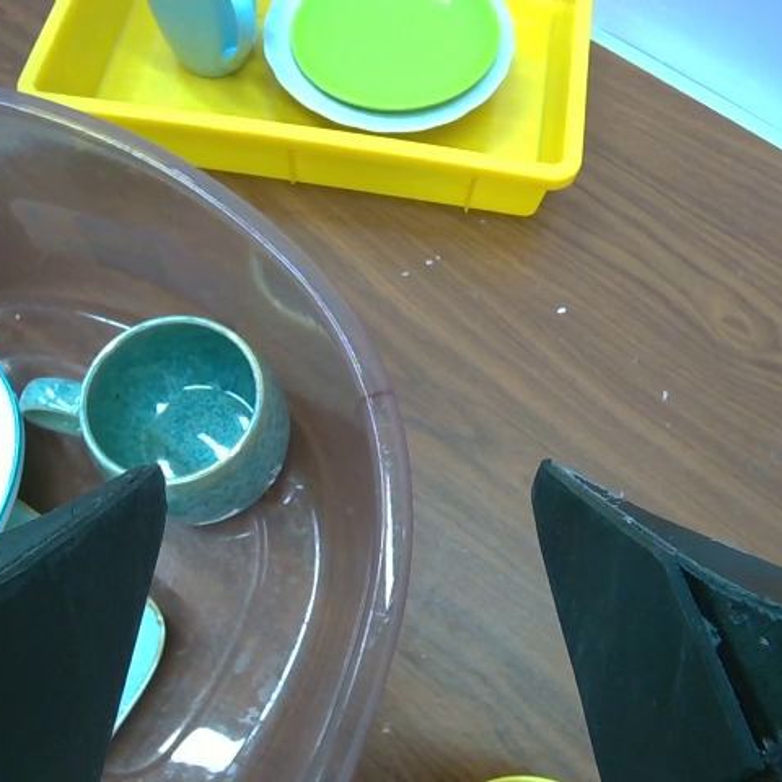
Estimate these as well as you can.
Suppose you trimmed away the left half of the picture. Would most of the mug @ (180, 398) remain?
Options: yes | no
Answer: no
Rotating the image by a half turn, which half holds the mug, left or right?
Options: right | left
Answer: right
